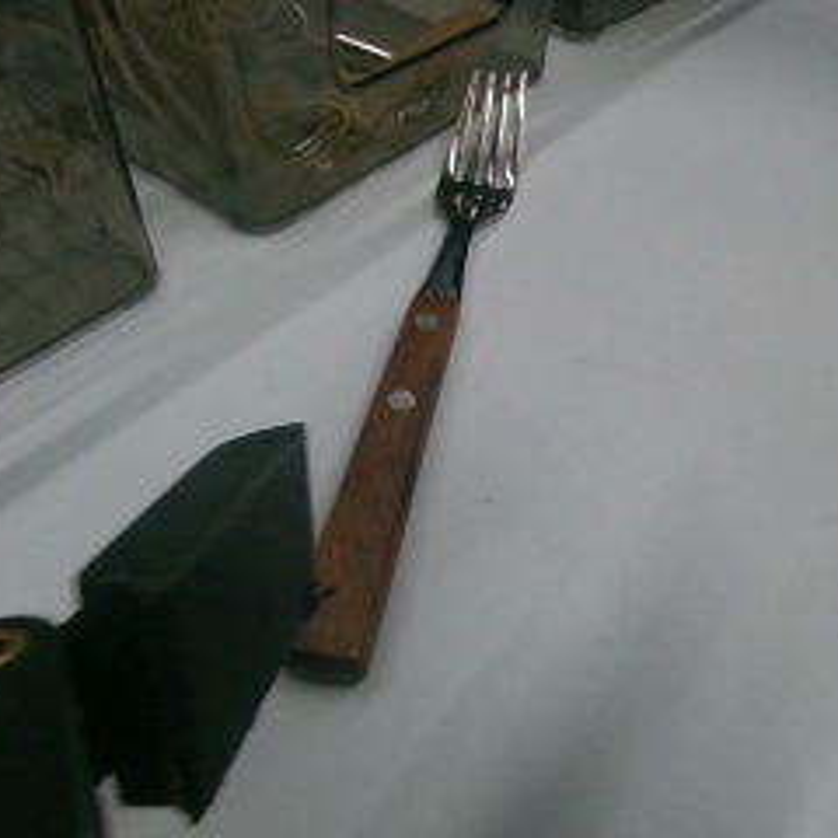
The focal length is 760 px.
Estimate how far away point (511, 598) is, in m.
0.155
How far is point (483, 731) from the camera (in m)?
0.137
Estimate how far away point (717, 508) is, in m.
0.176
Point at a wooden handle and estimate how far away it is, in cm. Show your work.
Pixel: (361, 535)
Opposite edges: (343, 480), (410, 497)
Apparent span = √((410 − 343)² + (497 − 480)²) = 69 px
True span ≈ 1.4 cm
Distance from the camera = focal length × true span / apparent span = 760 × 1.4 / 69 = 15.4 cm
